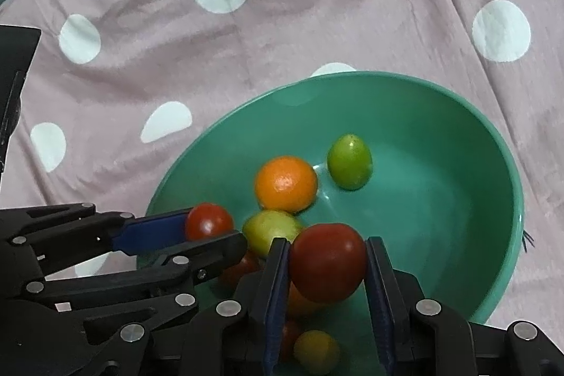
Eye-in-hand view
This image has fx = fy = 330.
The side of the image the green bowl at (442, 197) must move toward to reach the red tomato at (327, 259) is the left.
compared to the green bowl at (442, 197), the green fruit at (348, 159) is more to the left in this shot.
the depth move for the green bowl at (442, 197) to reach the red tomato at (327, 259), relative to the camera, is closer
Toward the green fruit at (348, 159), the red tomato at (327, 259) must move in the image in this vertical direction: up.
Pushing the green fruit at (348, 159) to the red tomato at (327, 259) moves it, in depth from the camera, closer
